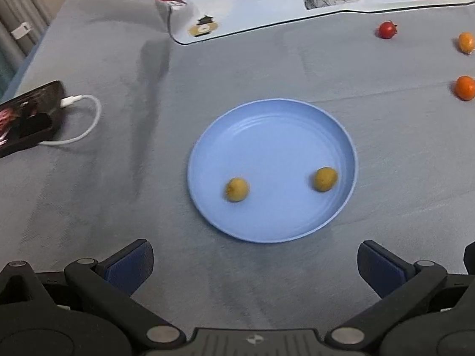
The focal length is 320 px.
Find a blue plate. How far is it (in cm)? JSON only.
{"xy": [266, 120], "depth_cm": 41.5}
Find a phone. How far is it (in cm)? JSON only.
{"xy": [13, 125], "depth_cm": 25.8}
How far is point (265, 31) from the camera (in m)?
0.542
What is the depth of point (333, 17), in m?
0.535
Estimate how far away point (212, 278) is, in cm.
32.0
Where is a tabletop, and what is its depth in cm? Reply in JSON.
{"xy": [308, 62], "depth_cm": 48.1}
